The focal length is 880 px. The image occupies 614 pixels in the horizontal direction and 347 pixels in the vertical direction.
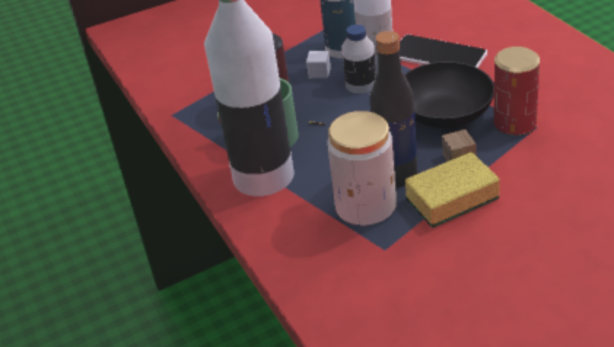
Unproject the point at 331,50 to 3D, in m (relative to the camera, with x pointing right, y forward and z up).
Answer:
(0.042, 1.525, 0.213)

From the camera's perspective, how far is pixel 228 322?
204.7cm

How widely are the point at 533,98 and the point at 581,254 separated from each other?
266 mm

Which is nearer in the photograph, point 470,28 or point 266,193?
point 266,193

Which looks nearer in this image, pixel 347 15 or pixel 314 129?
pixel 314 129

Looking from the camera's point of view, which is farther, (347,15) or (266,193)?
(347,15)

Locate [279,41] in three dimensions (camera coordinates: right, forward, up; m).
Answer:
(-0.043, 1.357, 0.202)

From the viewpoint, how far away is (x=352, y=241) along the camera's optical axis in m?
1.181

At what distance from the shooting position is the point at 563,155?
126.2cm

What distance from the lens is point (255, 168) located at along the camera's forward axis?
48.85 inches

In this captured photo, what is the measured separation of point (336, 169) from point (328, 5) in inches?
16.40

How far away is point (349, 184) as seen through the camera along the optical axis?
3.782ft

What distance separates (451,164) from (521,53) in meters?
0.201

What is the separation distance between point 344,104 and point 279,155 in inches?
8.72

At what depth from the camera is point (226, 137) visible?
1230mm

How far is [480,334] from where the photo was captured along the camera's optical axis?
1.036 meters

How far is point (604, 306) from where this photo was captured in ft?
3.420
